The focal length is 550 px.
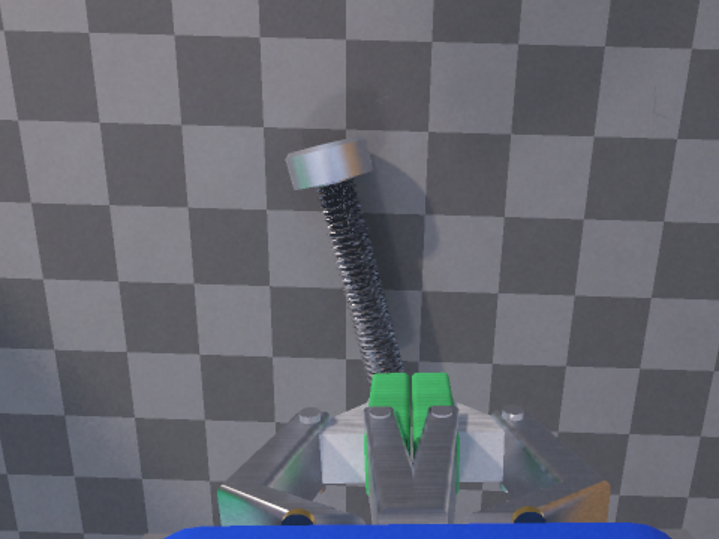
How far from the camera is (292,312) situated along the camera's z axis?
23.9 centimetres

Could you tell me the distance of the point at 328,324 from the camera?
239 mm

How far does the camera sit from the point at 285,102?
21.9 cm

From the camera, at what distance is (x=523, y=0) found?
0.667 feet

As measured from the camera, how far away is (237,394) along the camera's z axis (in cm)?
25.0

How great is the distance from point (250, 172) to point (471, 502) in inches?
7.03

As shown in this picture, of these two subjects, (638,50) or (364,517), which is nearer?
(638,50)

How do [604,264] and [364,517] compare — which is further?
[364,517]

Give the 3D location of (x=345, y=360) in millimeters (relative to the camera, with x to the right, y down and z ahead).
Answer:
(-6, 40, 242)

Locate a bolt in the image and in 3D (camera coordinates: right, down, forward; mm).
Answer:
(351,244), at (-3, -9, 209)

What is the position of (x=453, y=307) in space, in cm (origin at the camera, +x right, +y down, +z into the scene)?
(4.0, 1.6, 23.2)

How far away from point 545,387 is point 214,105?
18.0 cm

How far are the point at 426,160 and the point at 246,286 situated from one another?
0.091 metres

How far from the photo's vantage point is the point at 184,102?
8.77 inches

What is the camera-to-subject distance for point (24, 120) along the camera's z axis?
23.0 centimetres

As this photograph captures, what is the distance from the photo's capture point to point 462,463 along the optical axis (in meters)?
0.114

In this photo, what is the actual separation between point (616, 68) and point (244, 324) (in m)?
0.180
